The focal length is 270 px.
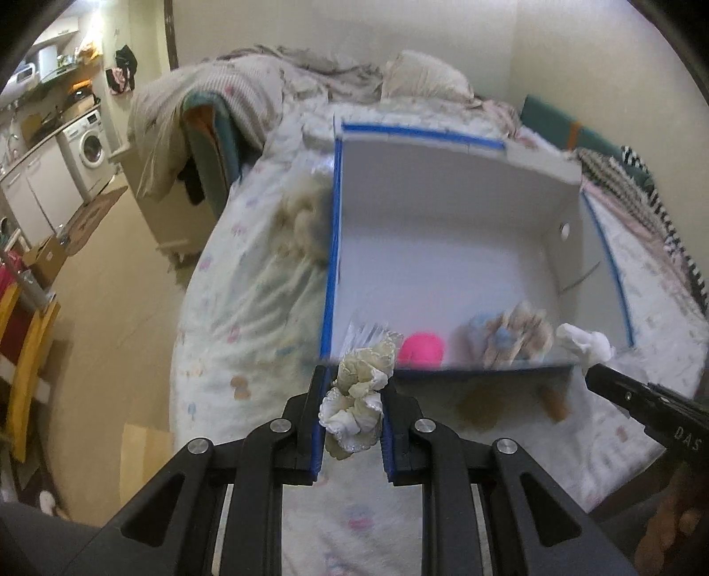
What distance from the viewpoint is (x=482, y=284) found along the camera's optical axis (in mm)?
324

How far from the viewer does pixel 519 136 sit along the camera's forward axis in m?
0.85

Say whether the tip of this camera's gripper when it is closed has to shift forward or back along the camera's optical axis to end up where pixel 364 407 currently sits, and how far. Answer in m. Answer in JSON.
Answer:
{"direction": "back", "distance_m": 0.038}

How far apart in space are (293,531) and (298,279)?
0.28 m

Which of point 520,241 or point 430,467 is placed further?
point 520,241

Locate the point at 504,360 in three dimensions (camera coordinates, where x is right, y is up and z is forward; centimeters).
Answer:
(15.2, -5.9, 23.8)

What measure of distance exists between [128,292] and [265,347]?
1.11 m

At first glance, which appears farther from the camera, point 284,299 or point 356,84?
point 356,84

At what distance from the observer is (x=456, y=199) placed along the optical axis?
322mm

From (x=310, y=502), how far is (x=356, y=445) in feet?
0.54

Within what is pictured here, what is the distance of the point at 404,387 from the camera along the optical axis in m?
0.27

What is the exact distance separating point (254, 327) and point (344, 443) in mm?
239

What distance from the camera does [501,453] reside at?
6.1cm

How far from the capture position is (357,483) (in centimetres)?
20.6

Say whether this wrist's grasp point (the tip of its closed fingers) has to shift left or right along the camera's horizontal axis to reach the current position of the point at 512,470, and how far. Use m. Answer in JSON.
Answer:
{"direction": "right", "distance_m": 0.043}

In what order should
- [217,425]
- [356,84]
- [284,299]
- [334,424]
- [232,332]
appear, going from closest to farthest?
[334,424], [217,425], [232,332], [284,299], [356,84]

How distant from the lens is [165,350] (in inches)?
30.87

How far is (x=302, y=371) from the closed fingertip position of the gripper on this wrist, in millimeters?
149

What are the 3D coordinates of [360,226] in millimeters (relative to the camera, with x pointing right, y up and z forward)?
(12, 100, 353)

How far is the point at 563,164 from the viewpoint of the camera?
0.928ft

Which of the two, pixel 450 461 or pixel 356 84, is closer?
pixel 450 461

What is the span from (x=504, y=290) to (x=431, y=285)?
105 millimetres

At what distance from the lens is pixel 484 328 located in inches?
10.48

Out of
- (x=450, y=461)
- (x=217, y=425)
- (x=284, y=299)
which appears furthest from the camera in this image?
(x=284, y=299)

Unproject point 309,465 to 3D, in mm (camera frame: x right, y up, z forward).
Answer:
(-12, -48, 69)

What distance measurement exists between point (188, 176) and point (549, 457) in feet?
3.13

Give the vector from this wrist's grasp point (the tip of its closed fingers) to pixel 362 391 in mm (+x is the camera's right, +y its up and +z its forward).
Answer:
(4, 2, -34)
